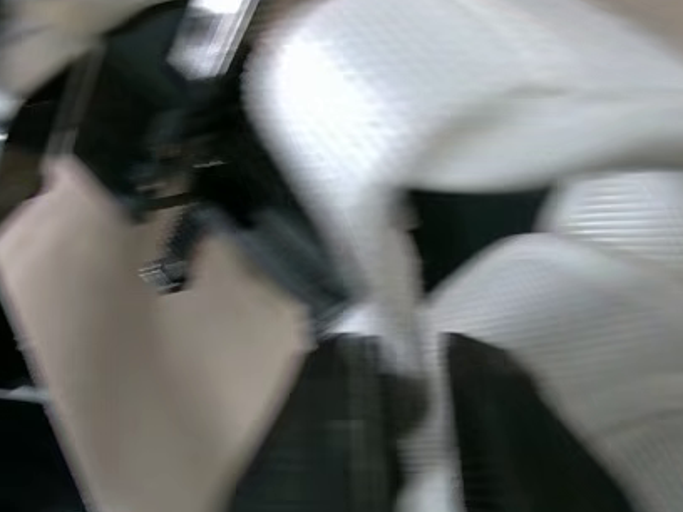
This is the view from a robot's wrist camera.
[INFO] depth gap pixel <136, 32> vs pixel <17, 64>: 3.0 cm.
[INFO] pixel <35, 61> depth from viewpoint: 13.6 cm.
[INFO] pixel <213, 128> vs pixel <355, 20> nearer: Pixel <355, 20>.
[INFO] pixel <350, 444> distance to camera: 6.9 cm.
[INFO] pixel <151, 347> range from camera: 25.0 cm.
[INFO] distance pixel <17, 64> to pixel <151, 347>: 13.9 cm.
